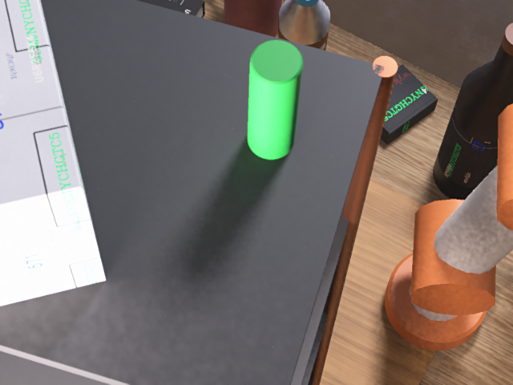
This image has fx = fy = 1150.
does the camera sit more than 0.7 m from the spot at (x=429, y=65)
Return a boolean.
true

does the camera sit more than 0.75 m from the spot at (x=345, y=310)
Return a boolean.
true

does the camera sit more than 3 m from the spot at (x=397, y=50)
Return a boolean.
false

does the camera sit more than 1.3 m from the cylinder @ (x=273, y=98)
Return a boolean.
false

